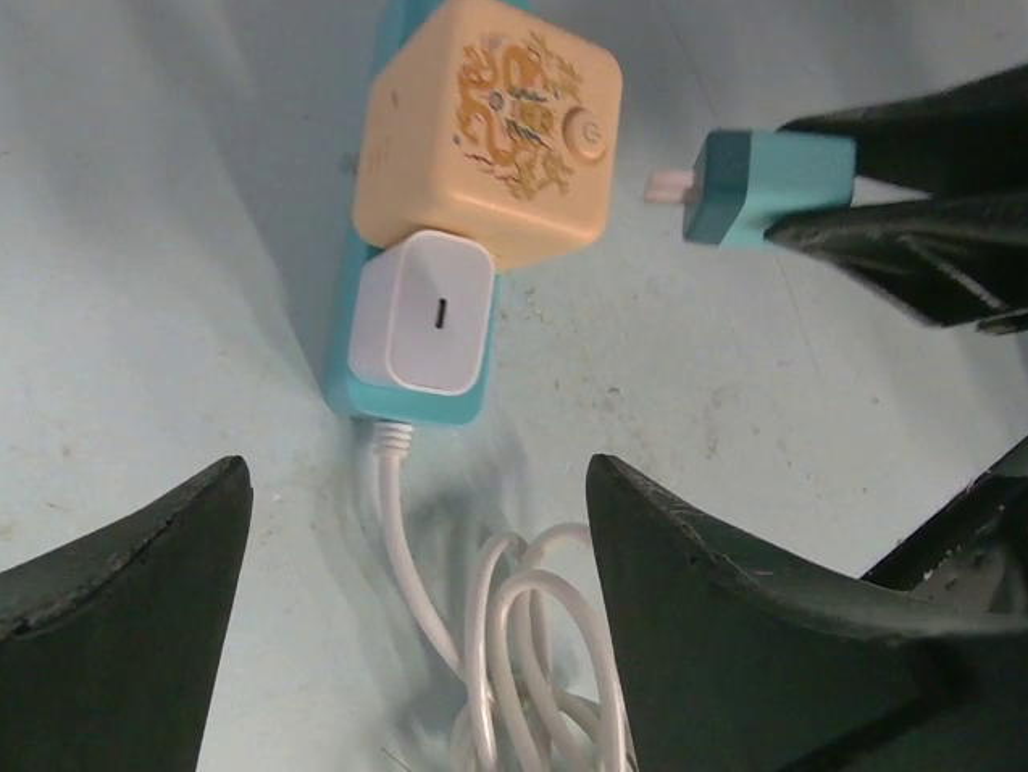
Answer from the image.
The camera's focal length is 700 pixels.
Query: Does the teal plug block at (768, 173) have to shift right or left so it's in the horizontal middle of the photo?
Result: left
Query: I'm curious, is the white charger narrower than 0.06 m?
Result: yes
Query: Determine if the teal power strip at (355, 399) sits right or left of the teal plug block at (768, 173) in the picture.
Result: left
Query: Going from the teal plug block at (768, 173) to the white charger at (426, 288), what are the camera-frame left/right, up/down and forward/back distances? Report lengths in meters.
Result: left: 0.106 m; down: 0.040 m; back: 0.030 m
